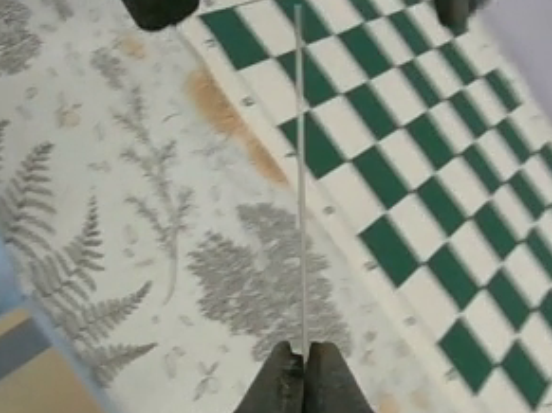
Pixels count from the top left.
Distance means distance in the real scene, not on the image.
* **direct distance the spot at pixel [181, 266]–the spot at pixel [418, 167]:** 0.217 m.
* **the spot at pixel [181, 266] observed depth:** 0.362 m.
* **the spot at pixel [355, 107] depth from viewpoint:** 0.512 m.
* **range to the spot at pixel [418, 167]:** 0.526 m.
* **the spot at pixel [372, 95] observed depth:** 0.532 m.
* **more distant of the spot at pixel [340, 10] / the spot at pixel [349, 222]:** The spot at pixel [340, 10].
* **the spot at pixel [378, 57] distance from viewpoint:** 0.562 m.
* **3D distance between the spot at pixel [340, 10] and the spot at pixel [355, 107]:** 0.085 m.
